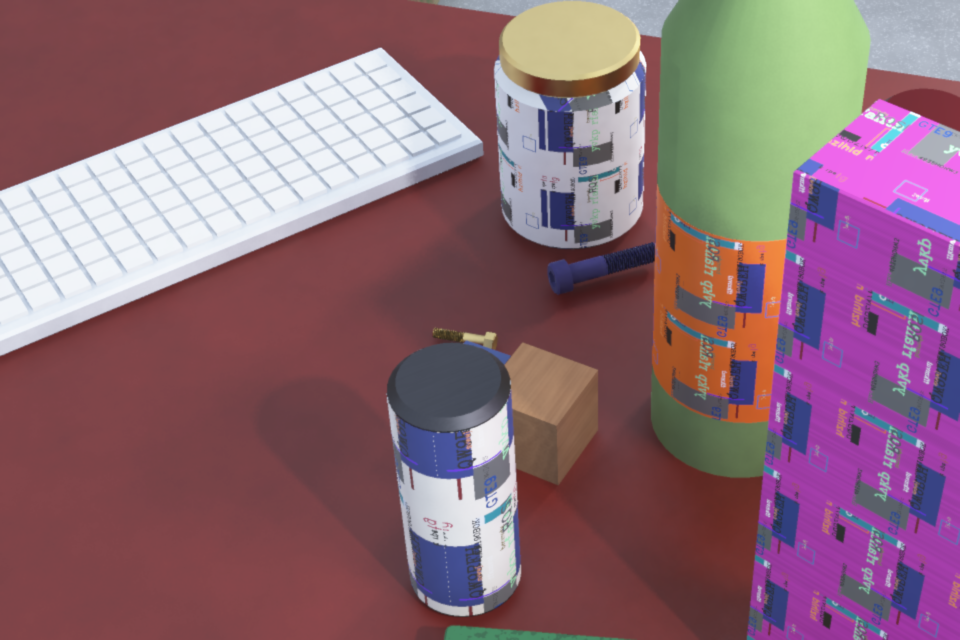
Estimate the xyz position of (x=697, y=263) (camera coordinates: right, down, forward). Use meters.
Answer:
(0.098, -0.026, 0.737)

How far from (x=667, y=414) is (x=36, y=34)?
587 mm

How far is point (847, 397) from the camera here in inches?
22.73

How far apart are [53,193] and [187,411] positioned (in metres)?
0.203

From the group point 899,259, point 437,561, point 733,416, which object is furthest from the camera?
point 733,416

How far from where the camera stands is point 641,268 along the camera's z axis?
94.1 centimetres

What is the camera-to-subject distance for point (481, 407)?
67.9cm

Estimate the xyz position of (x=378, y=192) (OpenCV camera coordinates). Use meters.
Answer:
(-0.062, -0.078, 0.995)

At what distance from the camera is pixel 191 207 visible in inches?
38.63

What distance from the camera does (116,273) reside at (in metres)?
0.935

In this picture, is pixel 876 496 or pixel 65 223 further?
pixel 65 223

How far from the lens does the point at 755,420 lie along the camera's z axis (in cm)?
79.2

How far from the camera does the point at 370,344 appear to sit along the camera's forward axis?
35.65 inches

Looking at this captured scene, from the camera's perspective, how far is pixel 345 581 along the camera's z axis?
0.785 m

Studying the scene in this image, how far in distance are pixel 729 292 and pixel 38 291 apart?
16.14 inches

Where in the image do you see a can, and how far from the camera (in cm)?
(456,477), 69.5 cm

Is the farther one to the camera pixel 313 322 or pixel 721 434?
pixel 313 322

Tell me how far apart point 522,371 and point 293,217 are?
0.217 m
